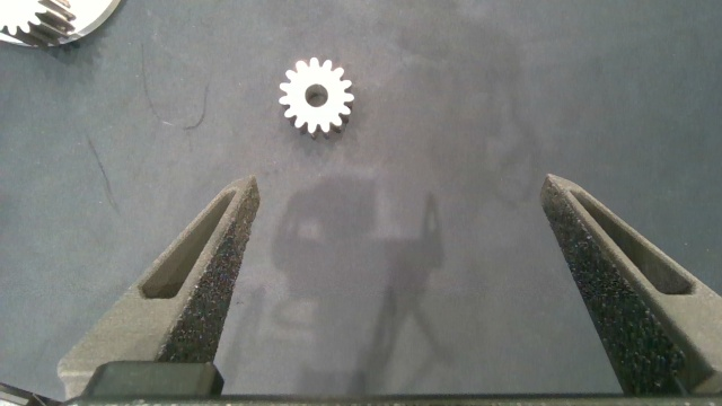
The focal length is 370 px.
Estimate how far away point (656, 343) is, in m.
0.075
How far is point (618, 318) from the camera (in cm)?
8.6
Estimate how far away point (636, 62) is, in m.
0.287
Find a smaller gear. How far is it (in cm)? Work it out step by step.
Position in the image: (317, 99)
Edges: (300, 128), (331, 66)
Apparent span = √((331 − 300)² + (128 − 66)²) = 69 px
Actual span ≈ 4.6 cm
Depth = focal length × actual span / apparent span = 370 × 4.6 / 69 = 24.7 cm
